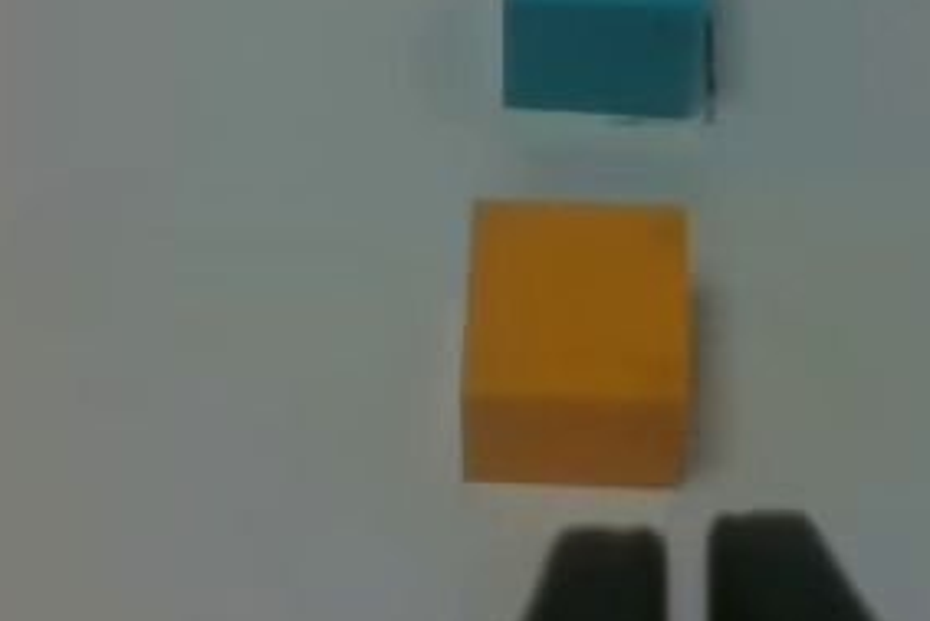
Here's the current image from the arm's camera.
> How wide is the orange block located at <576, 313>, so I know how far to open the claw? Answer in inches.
1.6
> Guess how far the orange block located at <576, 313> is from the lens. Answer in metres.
0.360
